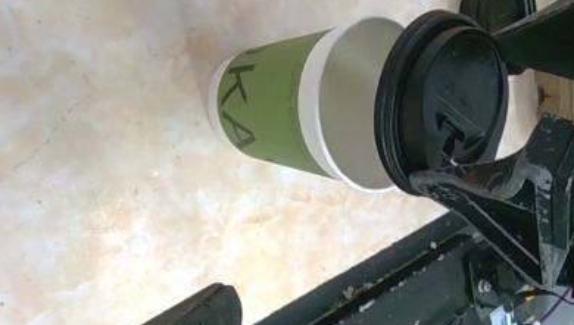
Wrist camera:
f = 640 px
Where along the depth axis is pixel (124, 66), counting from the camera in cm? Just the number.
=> 35.8
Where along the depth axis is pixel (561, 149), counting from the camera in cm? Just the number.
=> 17.4
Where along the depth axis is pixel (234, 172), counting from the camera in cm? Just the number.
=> 40.5
